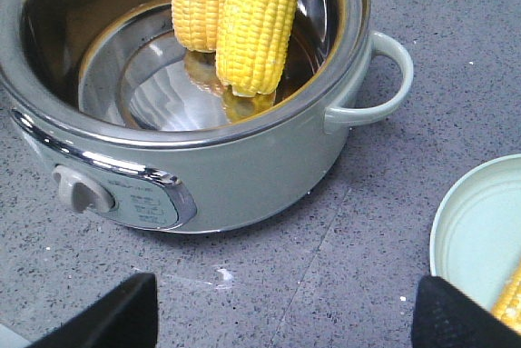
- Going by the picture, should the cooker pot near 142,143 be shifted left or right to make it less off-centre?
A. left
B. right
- B.
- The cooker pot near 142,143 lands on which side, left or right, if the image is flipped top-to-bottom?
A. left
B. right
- A.
